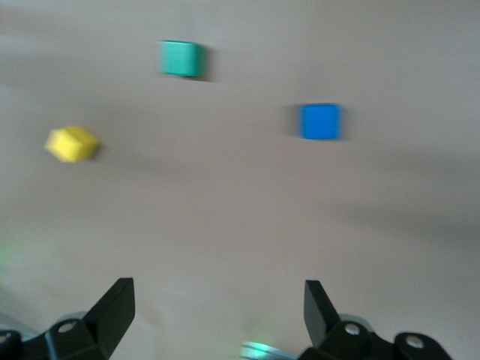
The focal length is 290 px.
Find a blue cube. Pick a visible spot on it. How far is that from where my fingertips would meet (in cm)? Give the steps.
Where the fingertips would meet: pixel (222, 286), depth ≈ 16.4 cm
Blue cube: pixel (320, 121), depth ≈ 42.1 cm
Forward = object depth - fingertip depth = 42.1 - 16.4 = 25.7 cm
Right of the fingertips ≈ 12.5 cm
Down from the fingertips ≈ -14.7 cm
Straight-line distance = sqrt(forward^2 + right^2 + down^2) = sqrt(25.7^2 + 12.5^2 + (-14.7)^2) = 32.1 cm
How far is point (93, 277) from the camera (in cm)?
73.1
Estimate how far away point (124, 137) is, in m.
0.572
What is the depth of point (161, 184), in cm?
58.7
